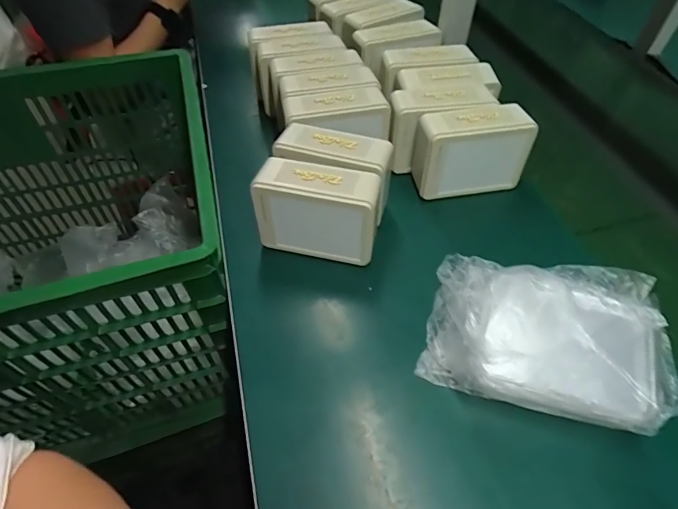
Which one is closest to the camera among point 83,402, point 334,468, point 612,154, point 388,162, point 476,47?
point 388,162

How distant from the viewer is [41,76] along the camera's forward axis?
689 millimetres

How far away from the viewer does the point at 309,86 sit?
56.1cm

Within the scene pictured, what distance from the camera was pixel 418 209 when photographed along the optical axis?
59.4cm

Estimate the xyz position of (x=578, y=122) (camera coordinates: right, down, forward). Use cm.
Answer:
(50.7, -27.9, 88.5)

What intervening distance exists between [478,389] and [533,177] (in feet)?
1.133

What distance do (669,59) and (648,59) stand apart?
53.5 cm

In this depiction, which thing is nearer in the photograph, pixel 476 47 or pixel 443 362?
pixel 443 362

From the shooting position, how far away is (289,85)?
57.3 centimetres

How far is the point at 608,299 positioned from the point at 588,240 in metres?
0.187

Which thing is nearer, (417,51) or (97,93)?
(417,51)

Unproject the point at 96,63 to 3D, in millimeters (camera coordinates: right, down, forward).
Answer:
(-396, -311, 685)

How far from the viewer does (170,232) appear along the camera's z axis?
0.803 metres

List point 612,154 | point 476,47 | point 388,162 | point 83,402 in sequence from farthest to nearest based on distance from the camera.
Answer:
point 612,154 → point 476,47 → point 83,402 → point 388,162

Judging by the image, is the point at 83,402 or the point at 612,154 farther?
the point at 612,154

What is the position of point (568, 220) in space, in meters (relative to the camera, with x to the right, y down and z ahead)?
(0.363, -0.053, 0.663)

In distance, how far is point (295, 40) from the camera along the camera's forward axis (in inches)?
25.36

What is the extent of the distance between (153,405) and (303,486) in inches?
11.80

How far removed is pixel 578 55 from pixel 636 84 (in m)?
0.571

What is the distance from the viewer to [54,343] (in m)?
0.484

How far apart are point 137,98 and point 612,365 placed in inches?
33.70

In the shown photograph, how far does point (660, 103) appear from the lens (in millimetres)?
801

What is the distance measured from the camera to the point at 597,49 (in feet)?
4.104
